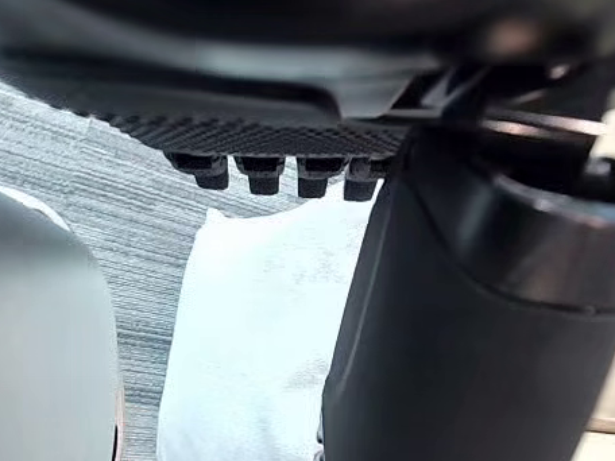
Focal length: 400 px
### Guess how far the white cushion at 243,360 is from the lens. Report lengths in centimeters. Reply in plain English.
In this image, the depth of the white cushion at 243,360 is roughly 35.8 cm.

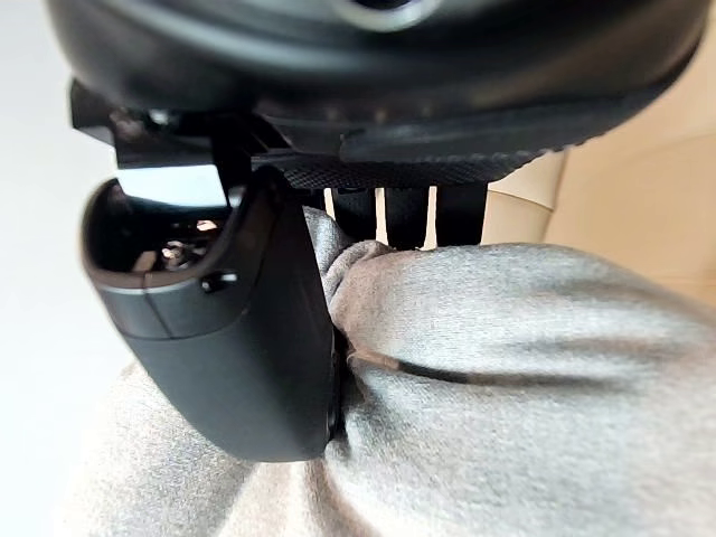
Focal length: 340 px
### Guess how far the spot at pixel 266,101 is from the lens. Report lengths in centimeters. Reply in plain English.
In this image, the depth of the spot at pixel 266,101 is roughly 4.7 cm.

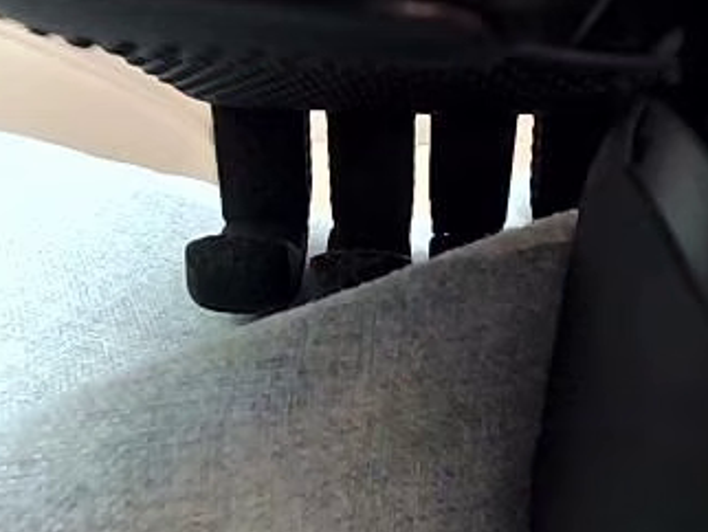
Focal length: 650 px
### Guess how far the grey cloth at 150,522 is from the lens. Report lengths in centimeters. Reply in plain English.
In this image, the depth of the grey cloth at 150,522 is roughly 7.1 cm.

